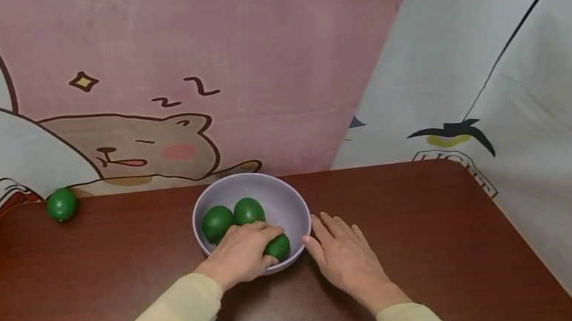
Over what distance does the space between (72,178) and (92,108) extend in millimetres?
258

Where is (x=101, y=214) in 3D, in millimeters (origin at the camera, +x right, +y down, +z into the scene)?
(-392, 134, 702)

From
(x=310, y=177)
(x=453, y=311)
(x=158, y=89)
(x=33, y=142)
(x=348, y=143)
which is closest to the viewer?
(x=158, y=89)

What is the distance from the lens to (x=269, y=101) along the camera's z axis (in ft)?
1.853

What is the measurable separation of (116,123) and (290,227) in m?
0.378

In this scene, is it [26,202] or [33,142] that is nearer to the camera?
[33,142]

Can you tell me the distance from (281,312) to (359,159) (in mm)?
373

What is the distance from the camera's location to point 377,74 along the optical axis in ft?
1.877

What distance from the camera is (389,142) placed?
765 mm

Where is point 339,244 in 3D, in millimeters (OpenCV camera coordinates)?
(76, 138, 577)

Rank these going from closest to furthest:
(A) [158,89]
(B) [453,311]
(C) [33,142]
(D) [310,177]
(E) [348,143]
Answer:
1. (A) [158,89]
2. (C) [33,142]
3. (B) [453,311]
4. (E) [348,143]
5. (D) [310,177]

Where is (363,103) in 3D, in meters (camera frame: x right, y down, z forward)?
(0.126, -0.107, 0.629)

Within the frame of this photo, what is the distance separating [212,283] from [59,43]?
0.386 meters

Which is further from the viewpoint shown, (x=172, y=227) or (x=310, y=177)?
(x=310, y=177)

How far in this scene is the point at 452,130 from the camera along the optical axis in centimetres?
76.8

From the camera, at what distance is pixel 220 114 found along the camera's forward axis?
0.565 m

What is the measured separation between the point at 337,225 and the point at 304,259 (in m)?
0.093

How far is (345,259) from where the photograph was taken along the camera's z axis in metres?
0.557

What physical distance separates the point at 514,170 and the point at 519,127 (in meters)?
0.093

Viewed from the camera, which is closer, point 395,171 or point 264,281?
point 264,281

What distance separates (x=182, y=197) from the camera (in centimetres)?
75.2

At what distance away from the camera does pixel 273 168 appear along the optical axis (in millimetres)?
762

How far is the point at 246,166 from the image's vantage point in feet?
2.402
